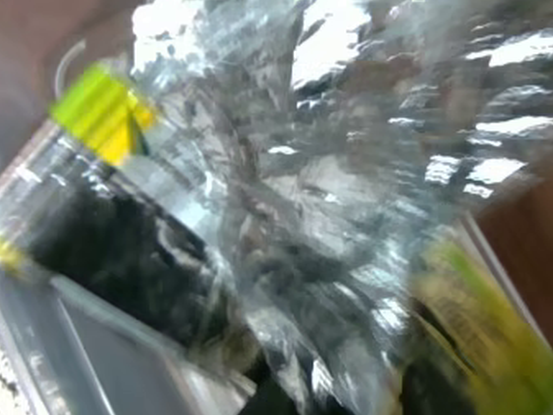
Estimate the camera's range to pixel (40, 322). [centimeters] Return JSON. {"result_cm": 25.5}
What's the as-the-crow-flies distance from pixel (77, 412) to pixel (114, 399)? [centimeters] Return JSON. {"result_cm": 1.6}
Give the depth of pixel (79, 366) relative to the camera. [centimeters] Return JSON. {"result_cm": 25.1}
What's the depth to pixel (494, 253)? [centimeters] Return JSON. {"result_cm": 24.5}
how far between pixel (33, 50) and pixel (494, 253)
[centimeters] Return JSON. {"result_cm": 24.8}
Determine whether pixel (114, 399) is positioned at a distance of less than 10 centimeters from the camera. Return JSON. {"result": false}
Looking at this photo, what's the depth of pixel (77, 412)? [centimeters] Return JSON. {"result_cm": 24.8}
Does the gap between the lens and pixel (33, 50) exceed 60 centimeters? Return JSON. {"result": false}
